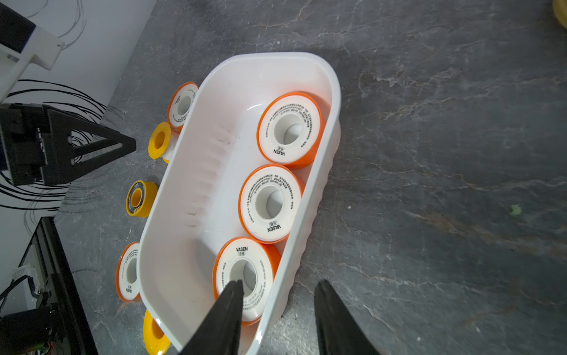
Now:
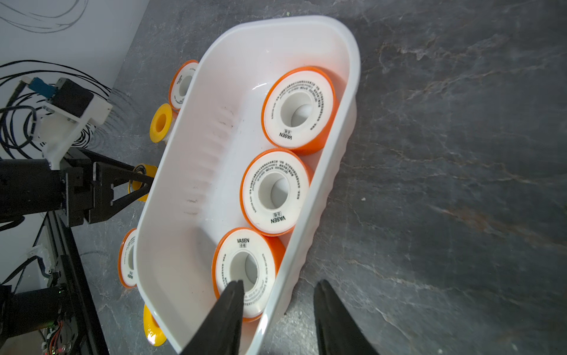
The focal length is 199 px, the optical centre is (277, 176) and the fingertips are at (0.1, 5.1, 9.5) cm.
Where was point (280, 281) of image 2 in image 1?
[277, 284]
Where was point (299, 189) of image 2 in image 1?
[292, 200]
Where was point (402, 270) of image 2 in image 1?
[385, 269]
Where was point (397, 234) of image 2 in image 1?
[379, 237]
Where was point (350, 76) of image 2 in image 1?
[333, 102]
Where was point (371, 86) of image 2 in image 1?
[353, 108]
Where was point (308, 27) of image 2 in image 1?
[295, 61]
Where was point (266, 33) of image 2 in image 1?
[260, 64]
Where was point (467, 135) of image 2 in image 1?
[432, 151]
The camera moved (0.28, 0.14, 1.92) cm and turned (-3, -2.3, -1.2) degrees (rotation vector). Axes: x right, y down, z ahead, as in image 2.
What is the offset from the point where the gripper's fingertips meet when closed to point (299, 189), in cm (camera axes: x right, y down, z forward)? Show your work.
Match in image 1: (292, 200)
Lens distortion: small
Corrected for the turn = (292, 200) rotated by (3, 2.3, 1.2) degrees = (300, 190)
Parallax in x = 300 - 299 = 1 px, too small to triangulate
Depth ≈ 16.2 cm
Right of the camera = (x - centre x) * depth / focal length = (299 - 277) * 16.2 / 199 = 1.8 cm
Down from the camera = (y - centre y) * depth / focal length = (189 - 176) * 16.2 / 199 = 1.1 cm
Offset = (right, down, depth) - fingertips = (1.8, 1.1, 16.2) - (0.1, 5.1, 9.5) = (1.7, -4.0, 6.7) cm
Between the fingers? no
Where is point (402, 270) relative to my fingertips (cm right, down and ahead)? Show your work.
Match in image 1: (385, 269)
Lens distortion: small
Corrected for the turn = (385, 269) rotated by (3, 2.3, 1.2) degrees = (391, 261)
Parallax in x = 391 - 402 = -11 px
Pixels from centre = 391 - 277 = 114 px
Depth = (focal length * move right - pixels from centre * move ahead) / parallax = (199 * 0.28 - 114 * 1.92) / (-11) = (55.72 - 218.88) / (-11) = -163.16 / (-11) = 14.8 cm
Right of the camera ≈ 9.4 cm
Down from the camera ≈ 6.5 cm
Offset = (right, down, depth) - fingertips = (9.4, 6.5, 14.8) - (0.1, 5.1, 9.5) = (9.3, 1.4, 5.3) cm
Between the fingers? no
